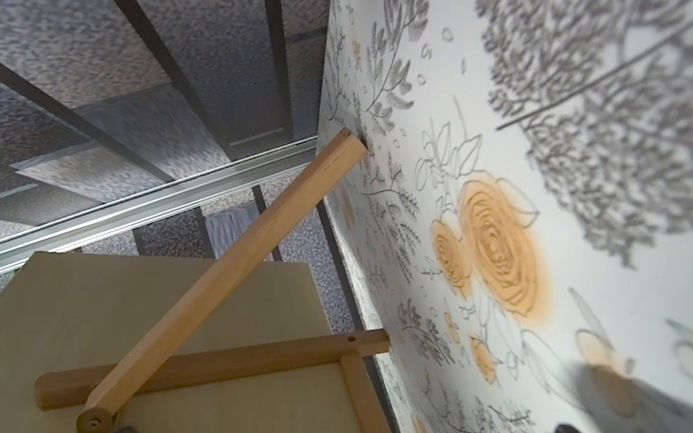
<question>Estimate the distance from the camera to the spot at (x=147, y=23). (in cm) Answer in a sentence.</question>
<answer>It's about 25.7 cm away.</answer>
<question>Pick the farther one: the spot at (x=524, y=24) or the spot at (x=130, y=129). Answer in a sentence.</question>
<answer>It would be the spot at (x=130, y=129).</answer>
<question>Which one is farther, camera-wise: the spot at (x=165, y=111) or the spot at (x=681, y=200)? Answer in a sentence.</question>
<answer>It's the spot at (x=165, y=111).</answer>
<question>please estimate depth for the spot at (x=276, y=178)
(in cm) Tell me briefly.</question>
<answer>Estimated at 62.9 cm.</answer>
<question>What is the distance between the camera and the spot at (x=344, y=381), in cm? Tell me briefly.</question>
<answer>33.1 cm.</answer>
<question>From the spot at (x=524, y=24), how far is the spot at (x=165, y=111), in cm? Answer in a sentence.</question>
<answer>It comes to 35.8 cm.</answer>
